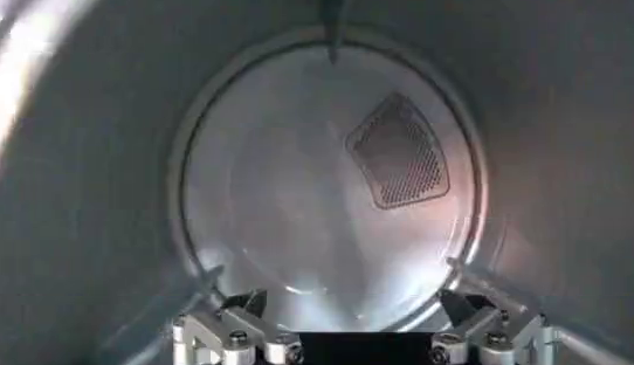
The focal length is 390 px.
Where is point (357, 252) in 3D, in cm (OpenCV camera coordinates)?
(8.4, 14.2, 79.4)

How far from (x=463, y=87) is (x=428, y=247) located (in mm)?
324

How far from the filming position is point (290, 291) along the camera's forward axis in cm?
80.0

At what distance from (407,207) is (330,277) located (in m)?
0.214

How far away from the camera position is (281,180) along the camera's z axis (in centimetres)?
78.7

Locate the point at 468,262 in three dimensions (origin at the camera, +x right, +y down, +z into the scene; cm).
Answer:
(30.4, 16.0, 76.4)

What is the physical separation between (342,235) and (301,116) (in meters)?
0.255

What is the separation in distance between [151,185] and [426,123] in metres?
0.522

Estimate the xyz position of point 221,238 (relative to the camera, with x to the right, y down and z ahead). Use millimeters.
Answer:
(-189, 111, 783)

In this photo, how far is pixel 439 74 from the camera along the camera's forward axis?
714 mm

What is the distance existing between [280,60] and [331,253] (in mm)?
396

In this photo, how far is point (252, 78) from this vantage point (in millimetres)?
741

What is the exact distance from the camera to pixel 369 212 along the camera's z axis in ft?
2.581

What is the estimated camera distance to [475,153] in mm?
738

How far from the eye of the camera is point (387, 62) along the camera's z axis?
73.6 centimetres

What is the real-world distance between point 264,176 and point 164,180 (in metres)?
0.187

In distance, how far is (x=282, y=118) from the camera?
767 mm

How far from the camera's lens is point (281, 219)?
0.795m
